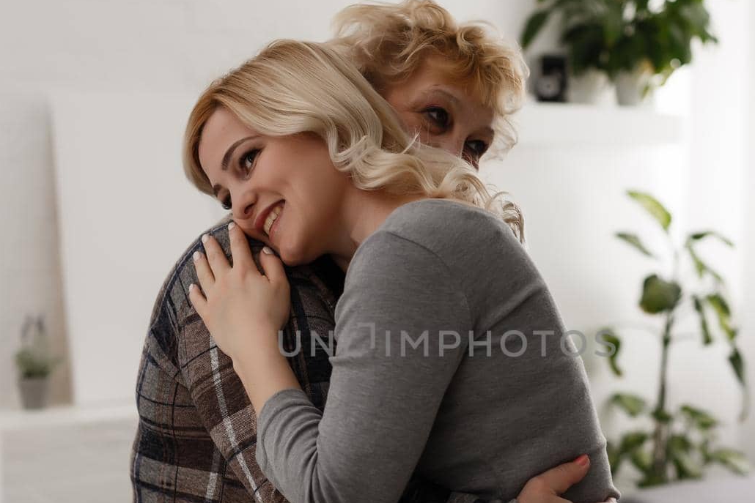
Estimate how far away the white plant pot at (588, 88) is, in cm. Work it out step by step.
Edge pixels: (567, 88), (612, 88)
Real span ≈ 16.4 cm
Span in the image = 612 - 567 = 45 px
Focal length ≈ 1150 px
Distance from the camera = focal length · real span / span in the image = 1150 · 16.4 / 45 = 419.1 cm
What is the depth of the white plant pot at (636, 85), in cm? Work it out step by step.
Edge pixels: (614, 85), (654, 85)
Real span ≈ 14.5 cm
Span in the image = 654 - 614 = 40 px
Distance from the camera = focal length · real span / span in the image = 1150 · 14.5 / 40 = 416.9 cm
